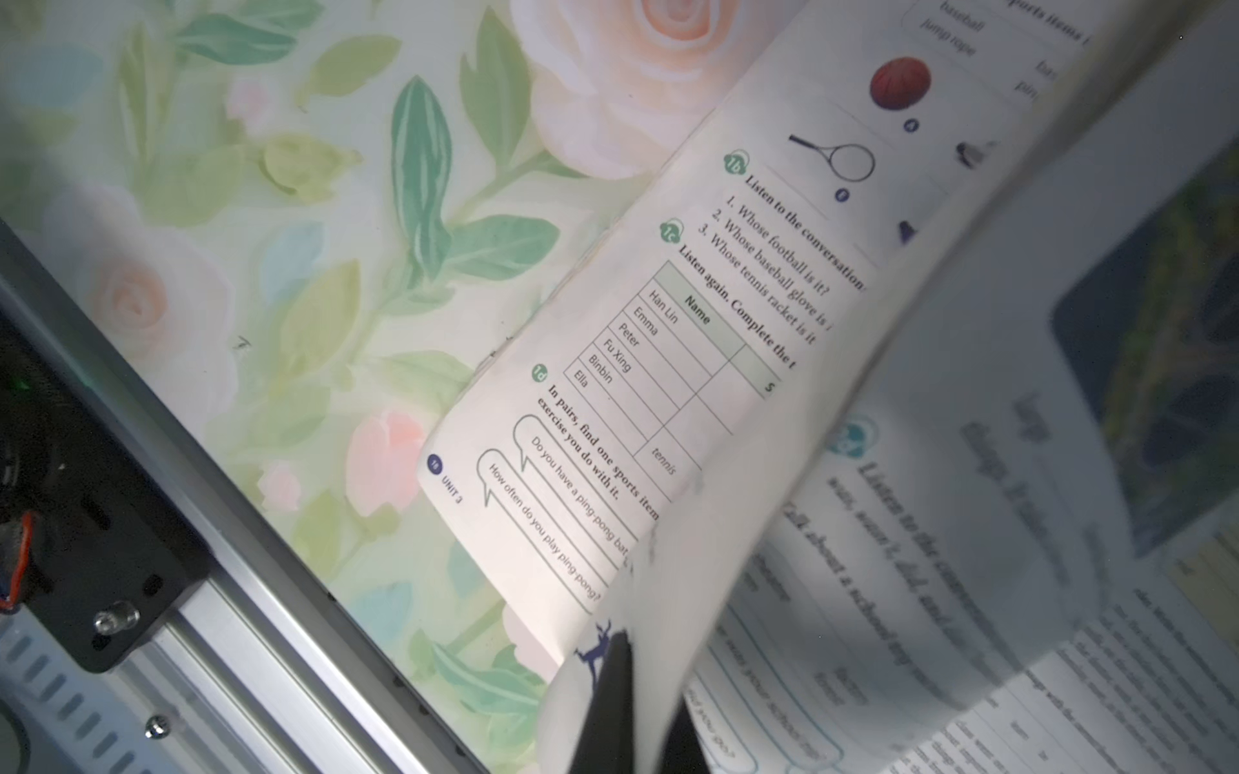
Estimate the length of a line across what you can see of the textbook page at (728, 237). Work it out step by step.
Actual span ~ 7.7 cm
Edges: (659, 178), (834, 327)
Span in pixels = sqrt((834 - 659)**2 + (327 - 178)**2) = 230 px
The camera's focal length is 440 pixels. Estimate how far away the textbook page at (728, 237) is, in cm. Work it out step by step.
Distance = focal length * actual span / span in pixels = 440 * 7.7 / 230 = 14.7 cm
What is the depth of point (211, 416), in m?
0.175
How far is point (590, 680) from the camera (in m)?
0.161
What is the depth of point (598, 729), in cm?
6.5
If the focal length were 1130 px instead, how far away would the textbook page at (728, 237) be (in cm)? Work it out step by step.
Distance = focal length * actual span / span in pixels = 1130 * 7.7 / 230 = 37.8 cm
